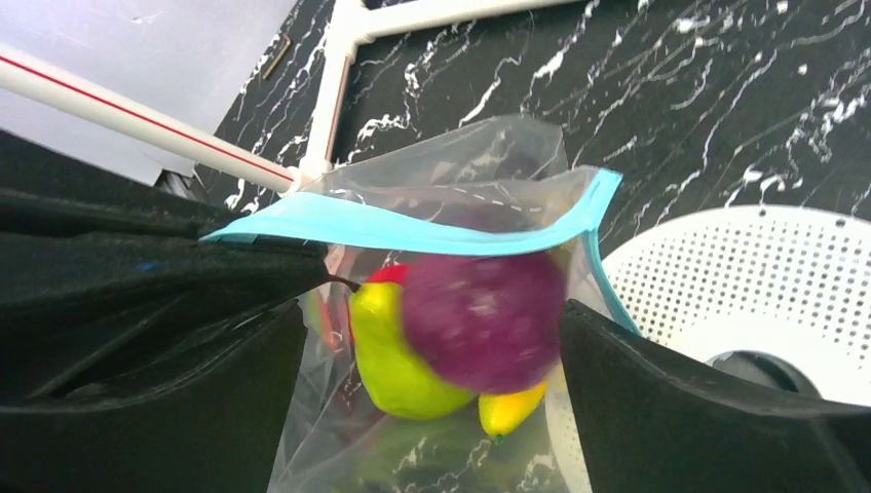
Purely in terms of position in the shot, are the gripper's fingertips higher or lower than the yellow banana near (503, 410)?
higher
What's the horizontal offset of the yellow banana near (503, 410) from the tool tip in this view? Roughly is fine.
right: 34 mm
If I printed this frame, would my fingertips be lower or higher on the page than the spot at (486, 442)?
higher
